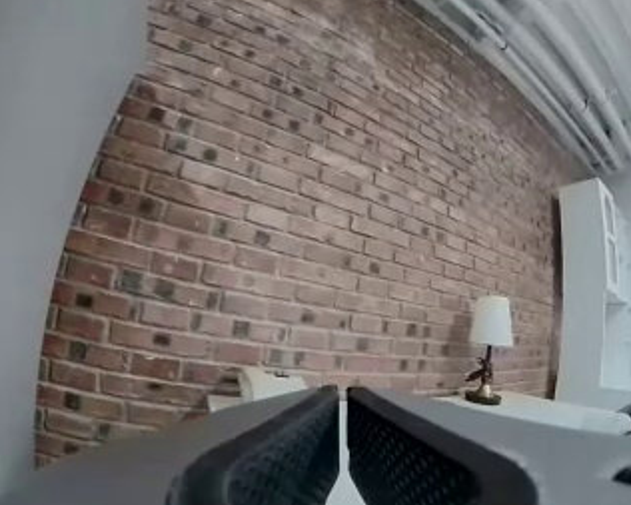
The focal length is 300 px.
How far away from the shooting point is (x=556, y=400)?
4.049ft

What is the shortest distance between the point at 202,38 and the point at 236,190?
1.534 ft

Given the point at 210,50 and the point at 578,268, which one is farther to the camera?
the point at 578,268

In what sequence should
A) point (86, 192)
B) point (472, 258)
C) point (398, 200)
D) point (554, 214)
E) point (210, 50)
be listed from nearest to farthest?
1. point (86, 192)
2. point (210, 50)
3. point (398, 200)
4. point (472, 258)
5. point (554, 214)

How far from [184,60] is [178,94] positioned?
11.1 centimetres

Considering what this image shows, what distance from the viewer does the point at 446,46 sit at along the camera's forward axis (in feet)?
4.038

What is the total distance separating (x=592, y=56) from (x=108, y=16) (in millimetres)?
2640

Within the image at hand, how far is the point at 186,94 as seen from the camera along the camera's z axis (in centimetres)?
70.2

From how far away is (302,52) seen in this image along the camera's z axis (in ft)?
2.835

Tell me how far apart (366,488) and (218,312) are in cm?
66.1

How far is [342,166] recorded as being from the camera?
2.908 feet

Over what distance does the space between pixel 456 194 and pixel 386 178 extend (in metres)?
0.359

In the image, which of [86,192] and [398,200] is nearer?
[86,192]

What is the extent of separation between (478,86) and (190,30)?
4.453 feet

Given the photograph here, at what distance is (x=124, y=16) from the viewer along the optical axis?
39.5cm

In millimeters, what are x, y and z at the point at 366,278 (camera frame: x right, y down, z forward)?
(151, 78, 885)

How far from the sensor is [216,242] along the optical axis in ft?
2.326

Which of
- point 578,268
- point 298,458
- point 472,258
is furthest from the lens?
point 578,268

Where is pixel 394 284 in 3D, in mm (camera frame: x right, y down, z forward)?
(248, 102, 927)

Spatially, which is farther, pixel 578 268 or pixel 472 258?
pixel 578 268

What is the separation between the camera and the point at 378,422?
85 millimetres

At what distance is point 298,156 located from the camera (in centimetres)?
82.5

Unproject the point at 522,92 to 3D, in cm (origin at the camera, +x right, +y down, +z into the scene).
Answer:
(133.5, -104.2, 156.6)
